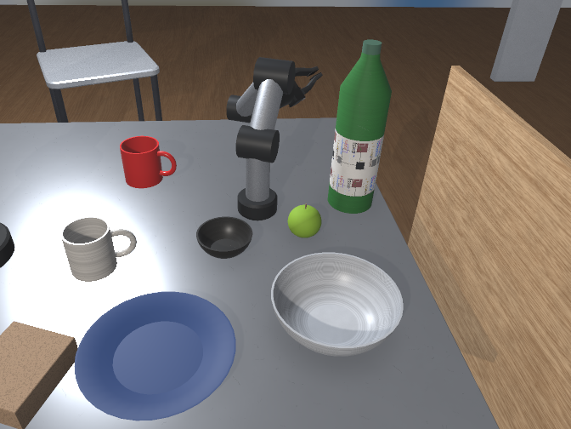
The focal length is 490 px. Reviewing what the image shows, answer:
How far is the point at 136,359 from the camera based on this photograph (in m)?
0.64

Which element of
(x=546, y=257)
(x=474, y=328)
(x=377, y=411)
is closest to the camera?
(x=377, y=411)

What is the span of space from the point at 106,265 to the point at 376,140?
499 mm

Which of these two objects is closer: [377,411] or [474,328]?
[377,411]

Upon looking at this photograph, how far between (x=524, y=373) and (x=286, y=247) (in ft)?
1.86

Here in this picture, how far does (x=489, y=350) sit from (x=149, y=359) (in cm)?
81.7

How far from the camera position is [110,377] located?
0.61 meters

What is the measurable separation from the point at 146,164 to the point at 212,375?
0.49 metres

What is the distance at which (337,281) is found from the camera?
753 millimetres

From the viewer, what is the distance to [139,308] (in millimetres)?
701

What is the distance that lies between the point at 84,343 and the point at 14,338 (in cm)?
8.6

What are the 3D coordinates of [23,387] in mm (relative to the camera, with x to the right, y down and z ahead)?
(-308, 203, 563)

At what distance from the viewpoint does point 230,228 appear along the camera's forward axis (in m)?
0.86

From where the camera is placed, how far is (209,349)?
2.153ft

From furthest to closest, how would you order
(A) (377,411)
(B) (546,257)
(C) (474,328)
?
1. (C) (474,328)
2. (B) (546,257)
3. (A) (377,411)

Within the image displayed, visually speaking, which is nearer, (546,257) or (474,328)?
(546,257)

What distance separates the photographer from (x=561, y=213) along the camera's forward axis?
869mm

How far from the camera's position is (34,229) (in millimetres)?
859

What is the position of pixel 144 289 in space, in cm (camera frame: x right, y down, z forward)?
(-22.0, 11.7, 75.1)

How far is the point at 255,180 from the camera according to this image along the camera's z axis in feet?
2.85

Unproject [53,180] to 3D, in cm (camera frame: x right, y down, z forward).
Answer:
(-47.7, -6.9, 98.9)

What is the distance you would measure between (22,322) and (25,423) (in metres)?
0.17
